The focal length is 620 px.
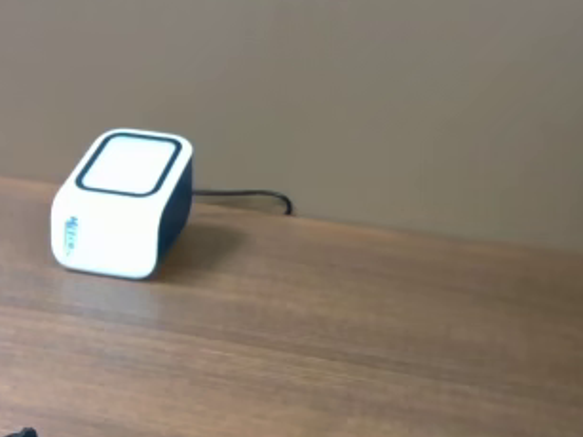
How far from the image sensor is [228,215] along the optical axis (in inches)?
24.94

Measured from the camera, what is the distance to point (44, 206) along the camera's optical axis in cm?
62.8

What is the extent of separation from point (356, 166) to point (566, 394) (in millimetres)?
301

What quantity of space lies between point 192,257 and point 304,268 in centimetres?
9.9

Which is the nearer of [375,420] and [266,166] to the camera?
[375,420]

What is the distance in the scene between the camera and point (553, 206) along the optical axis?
588 mm

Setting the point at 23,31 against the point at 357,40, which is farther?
the point at 23,31

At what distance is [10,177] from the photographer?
2.266 ft

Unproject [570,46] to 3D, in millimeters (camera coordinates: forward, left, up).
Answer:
(527, -246, 151)

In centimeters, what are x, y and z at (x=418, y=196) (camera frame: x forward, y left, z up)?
(61.2, -12.9, 2.2)

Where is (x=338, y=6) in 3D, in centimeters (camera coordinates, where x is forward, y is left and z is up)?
(55.6, -4.4, 18.9)

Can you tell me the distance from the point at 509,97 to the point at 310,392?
33.5 cm

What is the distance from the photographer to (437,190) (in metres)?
0.61

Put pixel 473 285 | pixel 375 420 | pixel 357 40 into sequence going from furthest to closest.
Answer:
pixel 357 40
pixel 473 285
pixel 375 420

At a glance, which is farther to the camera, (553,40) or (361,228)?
(361,228)

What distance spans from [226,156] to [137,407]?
1.053ft

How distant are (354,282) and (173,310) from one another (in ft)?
0.50

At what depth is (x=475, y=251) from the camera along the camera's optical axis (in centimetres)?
59.2

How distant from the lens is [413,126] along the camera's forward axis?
23.05 inches

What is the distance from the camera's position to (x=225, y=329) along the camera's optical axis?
448 millimetres

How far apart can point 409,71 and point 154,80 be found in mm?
248

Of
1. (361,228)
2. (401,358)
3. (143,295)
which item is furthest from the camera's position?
(361,228)

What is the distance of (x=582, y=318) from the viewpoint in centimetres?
48.6
